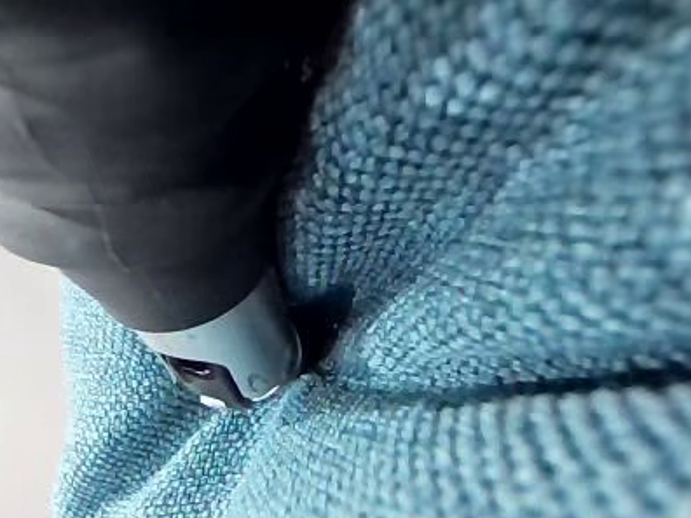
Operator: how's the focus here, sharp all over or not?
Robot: Partly blurred, especially toward the right
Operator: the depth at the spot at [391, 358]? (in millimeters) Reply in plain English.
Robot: Close to 75mm.
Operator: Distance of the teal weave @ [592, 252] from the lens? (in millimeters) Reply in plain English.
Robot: Roughly 51mm from the viewpoint.
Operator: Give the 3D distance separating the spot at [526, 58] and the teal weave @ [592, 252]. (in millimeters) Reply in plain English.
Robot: 19mm or so.
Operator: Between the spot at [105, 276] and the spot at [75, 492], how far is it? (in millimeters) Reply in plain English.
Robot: Approximately 64mm.
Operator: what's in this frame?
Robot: A close-up of a dark, tapered tool with a shiny silver tip pressed into creased, coarse-woven teal-blue fabric.
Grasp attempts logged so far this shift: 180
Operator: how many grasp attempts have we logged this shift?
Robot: 180 grasp attempts have been logged so far this shift.
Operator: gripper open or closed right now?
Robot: Can't tell from this view
